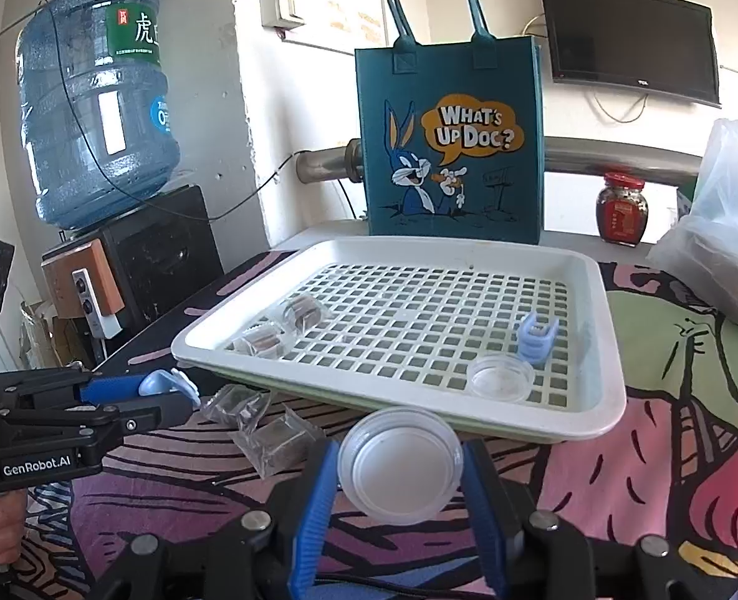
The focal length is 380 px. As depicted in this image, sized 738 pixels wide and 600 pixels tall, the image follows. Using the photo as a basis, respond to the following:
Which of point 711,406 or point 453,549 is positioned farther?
point 711,406

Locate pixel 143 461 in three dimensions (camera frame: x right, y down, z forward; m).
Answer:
(-0.154, 0.102, 0.208)

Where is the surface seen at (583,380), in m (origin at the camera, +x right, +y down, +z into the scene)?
(0.129, 0.046, 0.202)

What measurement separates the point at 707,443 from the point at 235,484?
27.9 cm

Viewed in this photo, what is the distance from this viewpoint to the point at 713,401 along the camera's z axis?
172 mm

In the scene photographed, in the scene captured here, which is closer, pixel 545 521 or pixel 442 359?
pixel 545 521

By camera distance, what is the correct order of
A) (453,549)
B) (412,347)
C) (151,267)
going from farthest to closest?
(151,267)
(412,347)
(453,549)

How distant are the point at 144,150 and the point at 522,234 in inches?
21.39

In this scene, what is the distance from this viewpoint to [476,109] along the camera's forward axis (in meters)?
0.457

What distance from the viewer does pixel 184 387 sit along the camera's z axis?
19.2 centimetres

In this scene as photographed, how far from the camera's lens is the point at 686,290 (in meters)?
0.310

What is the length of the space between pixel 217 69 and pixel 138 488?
60.5cm

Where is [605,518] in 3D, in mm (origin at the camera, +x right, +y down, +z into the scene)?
(110, 99, 131)

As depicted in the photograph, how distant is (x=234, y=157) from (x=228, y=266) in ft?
0.646

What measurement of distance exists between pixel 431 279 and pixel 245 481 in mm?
254

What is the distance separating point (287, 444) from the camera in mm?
189

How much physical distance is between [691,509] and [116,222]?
2.068 ft

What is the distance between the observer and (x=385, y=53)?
18.19 inches

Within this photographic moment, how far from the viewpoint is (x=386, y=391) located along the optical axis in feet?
0.618

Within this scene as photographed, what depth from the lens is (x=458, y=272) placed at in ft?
1.249

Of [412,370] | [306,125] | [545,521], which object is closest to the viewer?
[545,521]

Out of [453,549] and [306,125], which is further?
[306,125]

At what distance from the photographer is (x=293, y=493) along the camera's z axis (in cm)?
8.5
